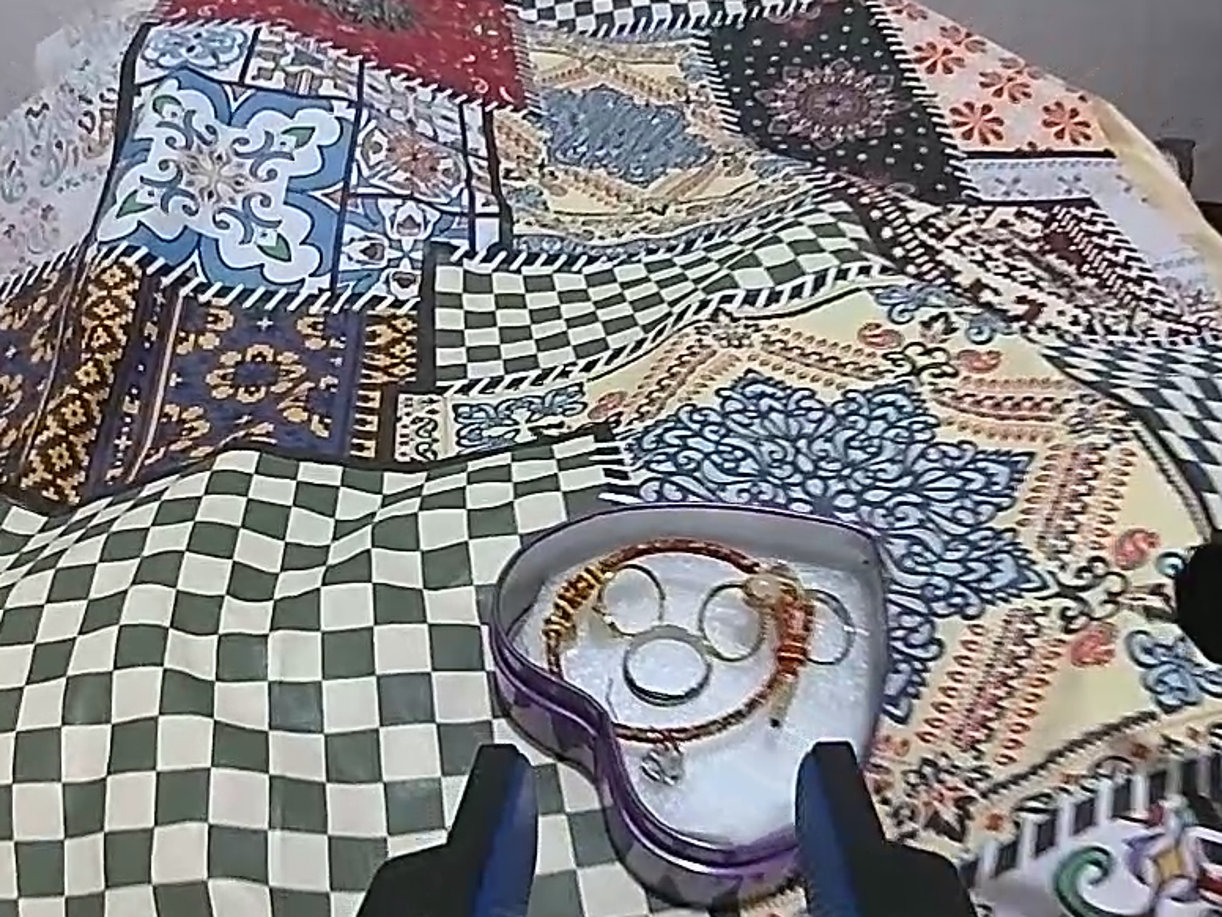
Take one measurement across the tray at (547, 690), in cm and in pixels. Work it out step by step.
True size: about 10.2 cm
Edges: (682, 504), (696, 906)
Size in the image = sqrt((696 - 682)^2 + (906 - 504)^2) = 402 px
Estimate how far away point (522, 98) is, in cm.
56.9
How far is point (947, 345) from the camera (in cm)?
34.9
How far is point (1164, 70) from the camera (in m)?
1.582
